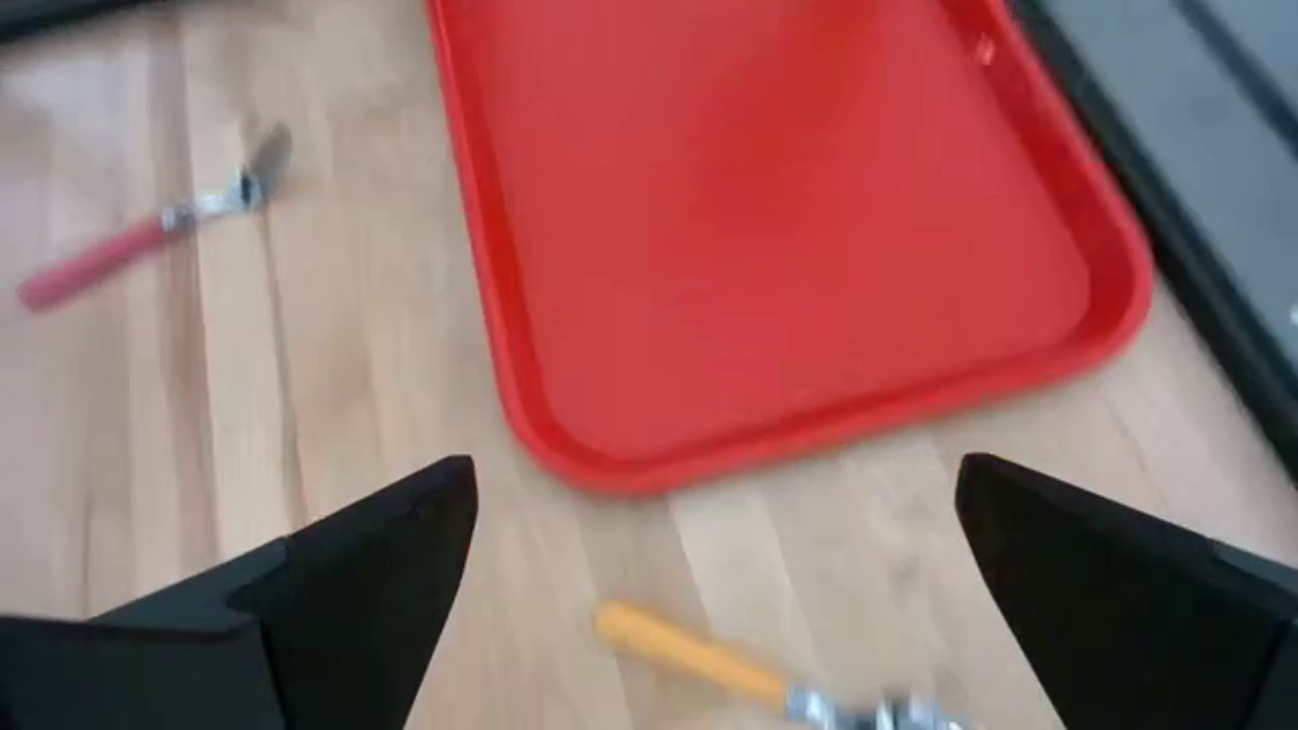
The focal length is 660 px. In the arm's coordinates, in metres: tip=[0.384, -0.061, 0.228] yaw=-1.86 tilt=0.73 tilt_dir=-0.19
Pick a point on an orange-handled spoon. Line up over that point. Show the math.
Orange-handled spoon: pixel (700, 653)
Spot straight below the gripper: (711, 574)
Error right in the picture ≈ -0.006 m
Error up in the picture ≈ -0.036 m
Picture right, in the arm's axes = (cos(yaw), sin(yaw)) = (cos(-1.86), sin(-1.86)) = (-0.285, -0.958)
Picture up, in the arm's axes = (-sin(yaw), cos(yaw)) = (0.958, -0.285)
Move = error right × picture right + error up × picture up = -0.006 × (-0.285, -0.958) + (-0.036) × (0.958, -0.285) = (-0.033, 0.016) m
Target = tip + move = (0.384, -0.061) + (-0.033, 0.016) = (0.351, -0.045) m
Distance to move = √((-0.033)² + 0.016²) = 0.037 m
Already lined up (within 0.02 m)? 0.037 ≥ 0.02, so no
